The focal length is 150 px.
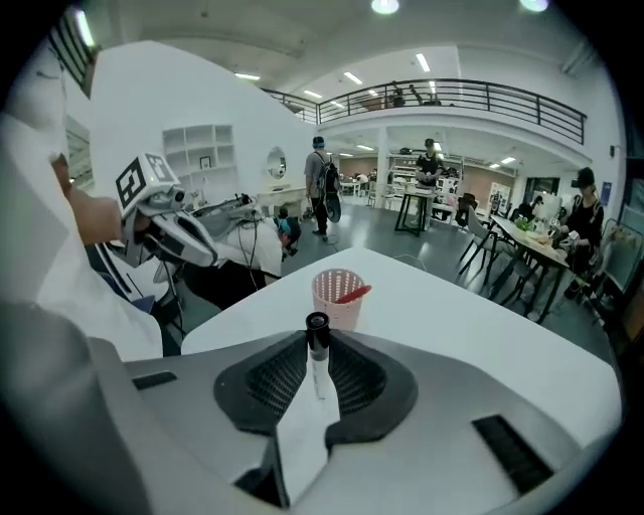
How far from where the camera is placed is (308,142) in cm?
310.8

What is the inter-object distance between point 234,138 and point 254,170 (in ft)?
2.005

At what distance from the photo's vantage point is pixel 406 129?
2.947 meters

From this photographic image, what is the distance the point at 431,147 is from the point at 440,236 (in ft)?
5.775

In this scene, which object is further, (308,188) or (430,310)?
(308,188)

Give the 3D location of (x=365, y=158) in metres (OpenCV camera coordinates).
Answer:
(1.517, -3.130, 4.389)

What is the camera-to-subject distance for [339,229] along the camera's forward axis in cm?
285.1

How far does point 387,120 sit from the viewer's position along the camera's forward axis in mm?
2946

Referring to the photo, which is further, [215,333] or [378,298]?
[378,298]

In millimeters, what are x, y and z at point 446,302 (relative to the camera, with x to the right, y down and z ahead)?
(320, 121, 310)

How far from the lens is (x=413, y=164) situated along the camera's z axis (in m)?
3.453

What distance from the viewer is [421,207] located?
242.6cm

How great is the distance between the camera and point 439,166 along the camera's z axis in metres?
2.299

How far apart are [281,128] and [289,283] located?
327.0cm

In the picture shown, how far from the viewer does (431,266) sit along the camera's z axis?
1719 millimetres

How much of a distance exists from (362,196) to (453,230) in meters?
2.875

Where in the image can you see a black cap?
(318, 325)

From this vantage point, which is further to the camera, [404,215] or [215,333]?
[404,215]
